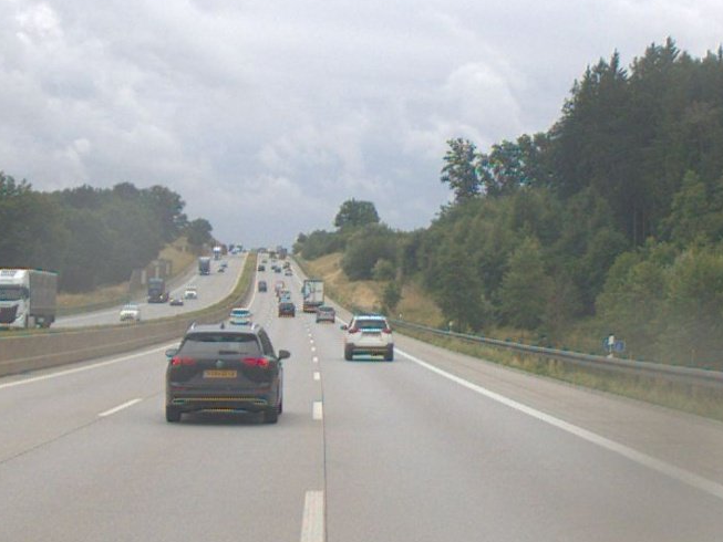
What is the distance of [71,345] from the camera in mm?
61320

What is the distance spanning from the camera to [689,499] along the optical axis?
52.8 ft

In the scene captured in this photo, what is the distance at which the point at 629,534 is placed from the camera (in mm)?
13359

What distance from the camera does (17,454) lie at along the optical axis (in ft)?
67.0

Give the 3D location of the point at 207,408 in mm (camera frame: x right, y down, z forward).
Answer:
(-2122, 1815, 24648)

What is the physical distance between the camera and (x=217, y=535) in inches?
506

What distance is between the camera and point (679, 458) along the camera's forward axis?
20.8 meters

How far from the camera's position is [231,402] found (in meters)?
24.7

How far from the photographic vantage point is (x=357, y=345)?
6600 centimetres

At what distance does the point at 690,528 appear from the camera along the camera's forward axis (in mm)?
13919
